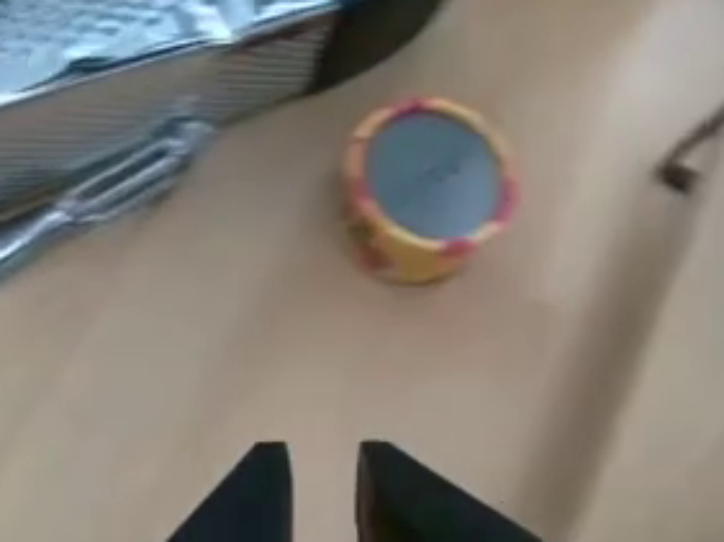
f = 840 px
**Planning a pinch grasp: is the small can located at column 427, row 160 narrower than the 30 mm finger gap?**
no

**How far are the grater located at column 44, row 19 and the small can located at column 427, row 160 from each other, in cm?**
about 14 cm

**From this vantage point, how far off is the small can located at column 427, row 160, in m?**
about 0.31 m

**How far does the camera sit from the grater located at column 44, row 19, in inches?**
about 11 in

